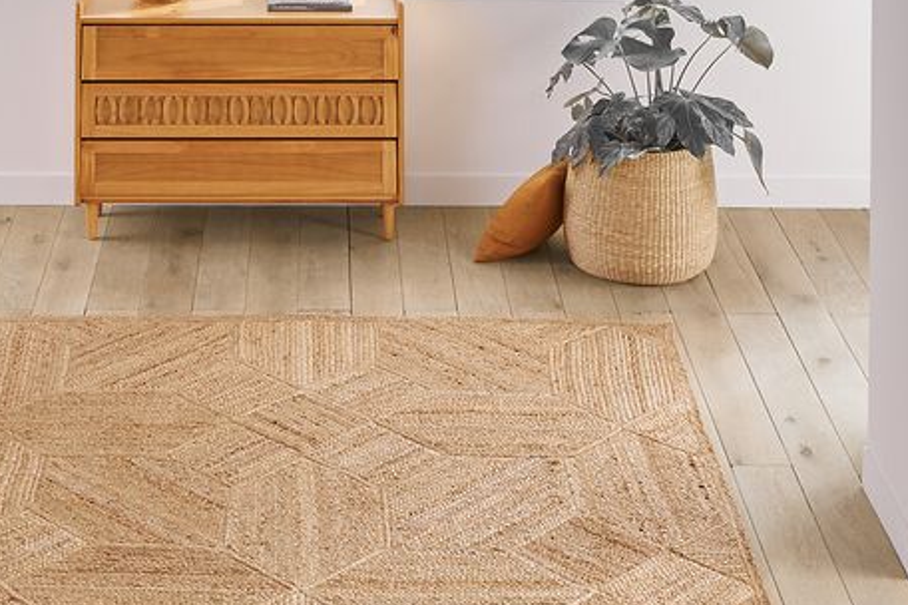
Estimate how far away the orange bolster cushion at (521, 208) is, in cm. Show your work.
Edges: (566, 167), (475, 262)
Physical span ≈ 33.7 cm
Apparent span = √((566 − 475)² + (262 − 167)²) = 132 px
Focal length ≈ 2180 px
Depth = focal length × physical span / apparent span = 2180 × 33.7 / 132 = 556.6 cm
